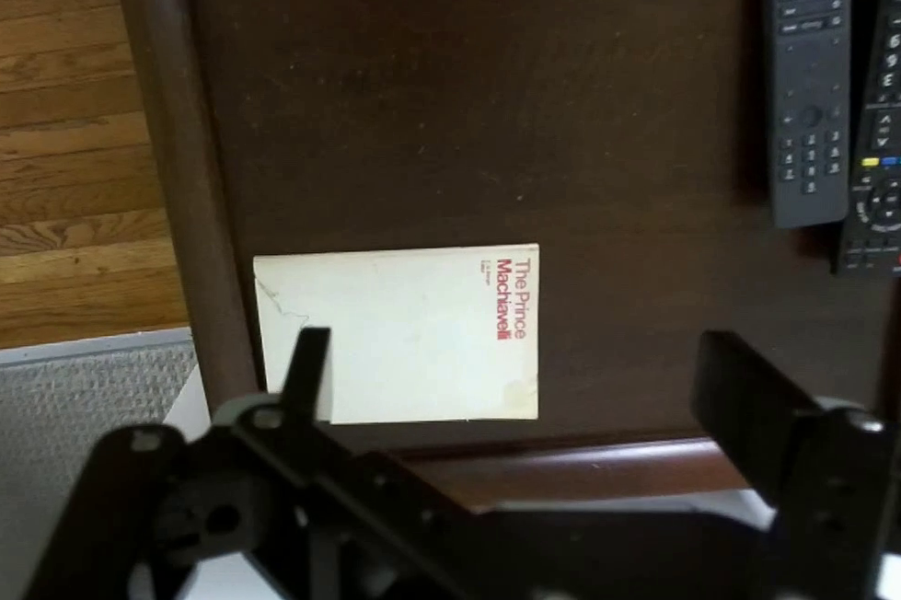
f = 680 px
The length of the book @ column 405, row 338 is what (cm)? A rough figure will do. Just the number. 19
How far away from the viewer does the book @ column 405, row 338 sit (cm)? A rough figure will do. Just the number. 47
